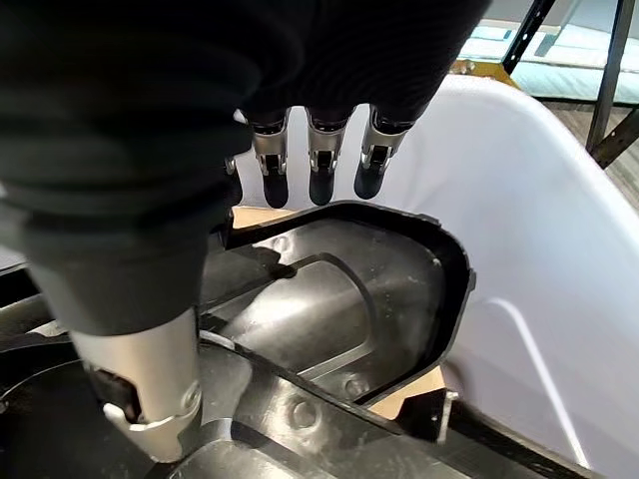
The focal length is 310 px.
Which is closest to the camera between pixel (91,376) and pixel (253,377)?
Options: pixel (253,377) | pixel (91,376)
pixel (91,376)
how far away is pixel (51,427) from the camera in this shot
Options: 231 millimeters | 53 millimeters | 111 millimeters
111 millimeters
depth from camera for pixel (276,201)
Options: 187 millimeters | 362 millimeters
187 millimeters
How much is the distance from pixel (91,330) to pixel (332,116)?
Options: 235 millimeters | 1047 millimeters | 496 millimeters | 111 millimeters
111 millimeters
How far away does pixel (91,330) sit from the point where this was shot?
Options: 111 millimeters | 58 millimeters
58 millimeters
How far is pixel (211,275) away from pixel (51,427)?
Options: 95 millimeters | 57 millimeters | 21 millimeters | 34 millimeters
95 millimeters
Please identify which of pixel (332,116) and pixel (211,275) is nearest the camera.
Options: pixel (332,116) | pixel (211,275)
pixel (332,116)
